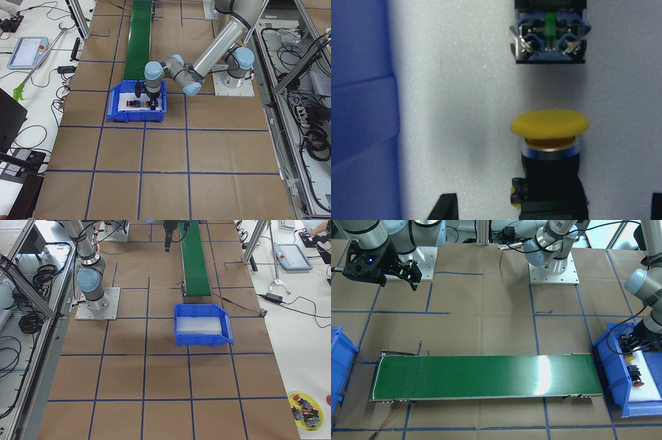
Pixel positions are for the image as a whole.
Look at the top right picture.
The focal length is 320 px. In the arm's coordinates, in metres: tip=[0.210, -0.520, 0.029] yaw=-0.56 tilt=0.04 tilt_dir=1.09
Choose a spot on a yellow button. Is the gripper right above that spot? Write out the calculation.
Yellow button: pixel (549, 126)
Where the gripper would land: (557, 199)
Error right in the picture ≈ -0.004 m
Error up in the picture ≈ 0.038 m
Picture right, in the arm's axes = (cos(yaw), sin(yaw)) = (cos(-0.56), sin(-0.56)) = (0.847, -0.531)
Picture up, in the arm's axes = (-sin(yaw), cos(yaw)) = (0.531, 0.847)
Move = error right × picture right + error up × picture up = -0.004 × (0.847, -0.531) + 0.038 × (0.531, 0.847) = (0.017, 0.034) m
New position = tip + move = (0.210, -0.520) + (0.017, 0.034) = (0.227, -0.486) m
Length of the move = √(0.017² + 0.034²) = 0.038 m
Lined up (within 0.02 m)? 0.038 ≥ 0.02, so no
